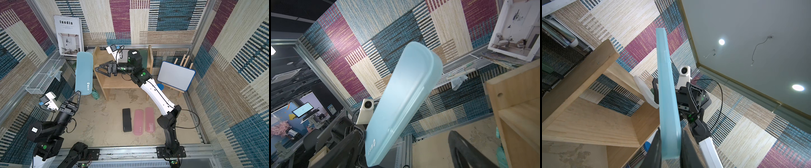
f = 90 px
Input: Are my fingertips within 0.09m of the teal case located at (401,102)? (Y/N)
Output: Y
